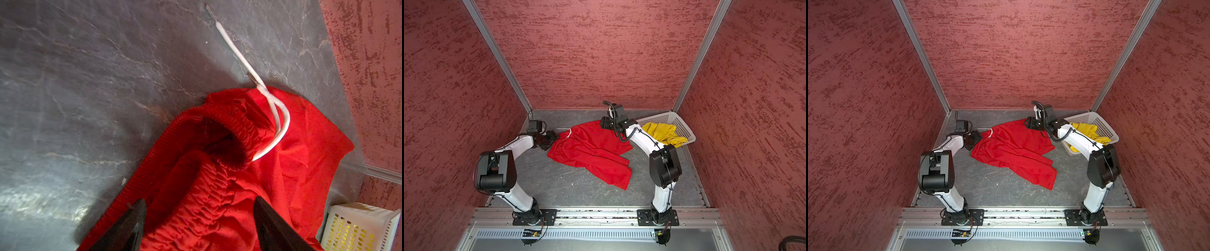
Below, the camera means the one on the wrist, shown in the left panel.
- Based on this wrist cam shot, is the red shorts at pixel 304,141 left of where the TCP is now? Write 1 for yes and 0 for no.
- 0
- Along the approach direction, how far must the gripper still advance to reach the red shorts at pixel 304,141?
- About 13.5cm along the axis.
